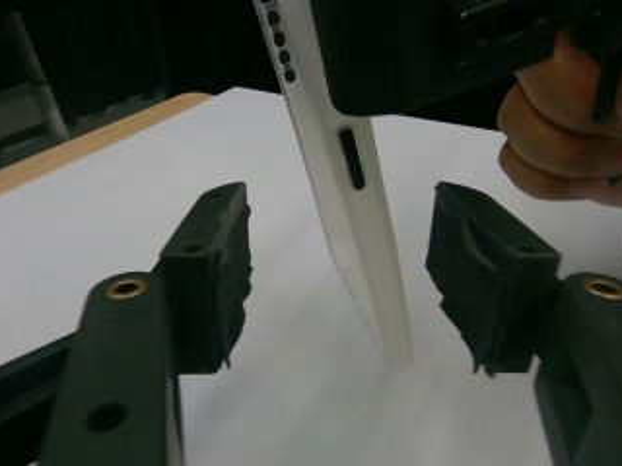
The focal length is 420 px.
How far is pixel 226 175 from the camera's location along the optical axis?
0.41 m

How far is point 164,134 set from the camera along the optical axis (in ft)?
1.58

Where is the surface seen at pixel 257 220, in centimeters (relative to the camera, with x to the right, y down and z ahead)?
(-4.4, -1.0, 34.5)

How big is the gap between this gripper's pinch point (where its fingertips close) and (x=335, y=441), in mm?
131

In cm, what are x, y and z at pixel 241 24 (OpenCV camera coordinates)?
(-19.8, -59.8, 120.3)

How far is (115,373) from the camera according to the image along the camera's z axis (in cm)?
5.7

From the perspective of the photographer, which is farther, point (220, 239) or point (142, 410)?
point (220, 239)

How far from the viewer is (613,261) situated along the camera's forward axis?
0.30 meters

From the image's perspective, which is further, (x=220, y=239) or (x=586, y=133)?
(x=586, y=133)

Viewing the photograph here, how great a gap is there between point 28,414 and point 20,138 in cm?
220.4

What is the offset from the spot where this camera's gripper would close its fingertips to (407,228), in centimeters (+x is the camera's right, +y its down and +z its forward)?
(6.6, -0.6, 22.2)

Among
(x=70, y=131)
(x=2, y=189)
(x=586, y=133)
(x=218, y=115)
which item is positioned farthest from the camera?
(x=70, y=131)

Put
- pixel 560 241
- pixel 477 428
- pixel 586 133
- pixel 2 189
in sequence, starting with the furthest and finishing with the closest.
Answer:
pixel 2 189 → pixel 560 241 → pixel 477 428 → pixel 586 133

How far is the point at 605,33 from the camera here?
0.236 feet

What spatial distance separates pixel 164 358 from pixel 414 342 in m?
0.21

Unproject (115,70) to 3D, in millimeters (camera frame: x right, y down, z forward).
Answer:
(-1024, -851, 2203)

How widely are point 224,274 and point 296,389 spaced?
0.511ft

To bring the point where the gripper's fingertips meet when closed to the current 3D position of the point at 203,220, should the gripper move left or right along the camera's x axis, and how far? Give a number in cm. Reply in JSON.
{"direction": "left", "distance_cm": 3.4}

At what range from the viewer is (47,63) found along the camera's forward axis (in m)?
1.94

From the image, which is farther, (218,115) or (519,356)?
(218,115)

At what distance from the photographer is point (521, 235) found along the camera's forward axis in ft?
0.27

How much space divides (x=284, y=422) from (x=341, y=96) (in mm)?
179

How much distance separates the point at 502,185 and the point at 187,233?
1.180 ft

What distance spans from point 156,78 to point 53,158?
7.087 ft

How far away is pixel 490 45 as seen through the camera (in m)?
0.07

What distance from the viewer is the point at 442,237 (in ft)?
0.34

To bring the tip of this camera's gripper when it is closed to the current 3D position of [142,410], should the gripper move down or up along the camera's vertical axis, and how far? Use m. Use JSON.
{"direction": "down", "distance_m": 0.020}
